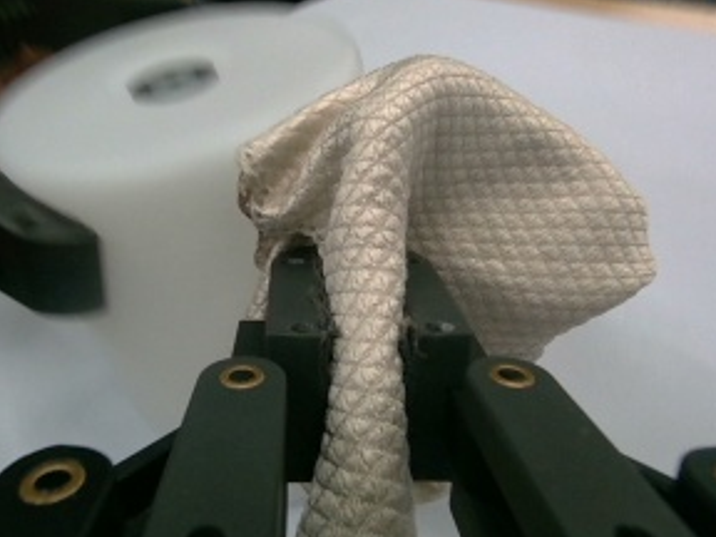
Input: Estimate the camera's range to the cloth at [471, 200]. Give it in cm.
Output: 10.2
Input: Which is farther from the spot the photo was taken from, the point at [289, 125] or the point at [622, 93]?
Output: point at [622, 93]
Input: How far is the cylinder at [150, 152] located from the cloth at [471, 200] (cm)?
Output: 6.5
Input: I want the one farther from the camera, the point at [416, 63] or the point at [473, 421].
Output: point at [416, 63]
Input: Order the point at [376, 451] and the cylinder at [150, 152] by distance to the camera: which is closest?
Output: point at [376, 451]
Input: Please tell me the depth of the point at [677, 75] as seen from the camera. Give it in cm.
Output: 34.9
